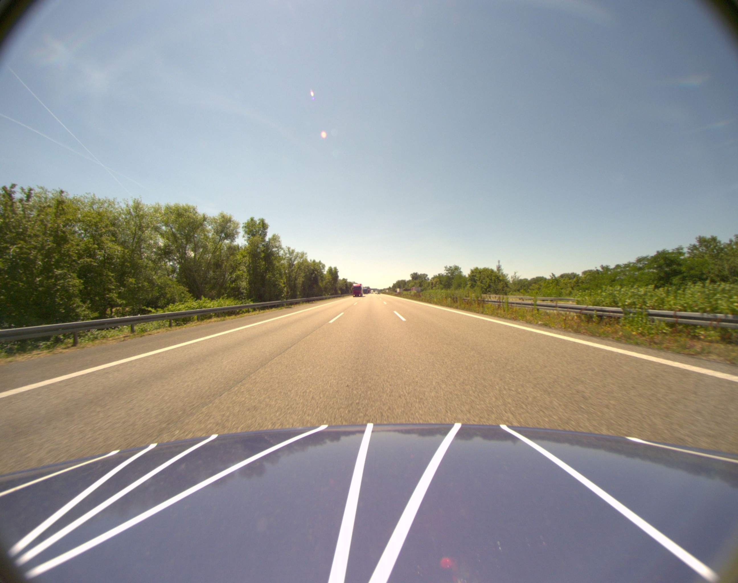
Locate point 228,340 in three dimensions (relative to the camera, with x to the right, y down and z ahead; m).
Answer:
(-5.14, 1.67, 9.37)

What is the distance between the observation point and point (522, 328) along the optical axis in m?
10.4

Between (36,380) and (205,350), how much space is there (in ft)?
10.3

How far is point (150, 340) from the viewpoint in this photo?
33.0 ft

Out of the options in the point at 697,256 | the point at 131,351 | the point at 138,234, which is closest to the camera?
the point at 131,351

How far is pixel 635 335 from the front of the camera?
756cm

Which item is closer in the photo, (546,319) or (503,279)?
(546,319)

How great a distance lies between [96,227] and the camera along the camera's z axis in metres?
15.2

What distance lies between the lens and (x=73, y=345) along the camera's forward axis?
10.0 m

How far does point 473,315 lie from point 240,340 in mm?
12658

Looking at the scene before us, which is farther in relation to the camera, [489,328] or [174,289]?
[174,289]

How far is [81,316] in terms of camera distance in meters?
11.5

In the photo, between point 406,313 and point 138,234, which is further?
point 138,234

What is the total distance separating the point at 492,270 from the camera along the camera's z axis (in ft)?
247

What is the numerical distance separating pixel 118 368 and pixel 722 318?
14.1m

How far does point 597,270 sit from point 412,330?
41137 mm

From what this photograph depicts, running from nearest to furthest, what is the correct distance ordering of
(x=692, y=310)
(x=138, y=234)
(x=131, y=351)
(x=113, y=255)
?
(x=692, y=310), (x=131, y=351), (x=113, y=255), (x=138, y=234)

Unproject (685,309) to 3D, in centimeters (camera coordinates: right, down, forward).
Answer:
(822, 38, 676)

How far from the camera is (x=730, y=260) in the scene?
24.7 metres

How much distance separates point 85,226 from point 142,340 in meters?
10.1

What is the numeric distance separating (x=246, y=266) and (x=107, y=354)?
23.9 metres

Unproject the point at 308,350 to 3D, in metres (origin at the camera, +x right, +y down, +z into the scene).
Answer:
(-1.78, 1.61, 7.43)

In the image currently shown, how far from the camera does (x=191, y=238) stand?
79.5 ft
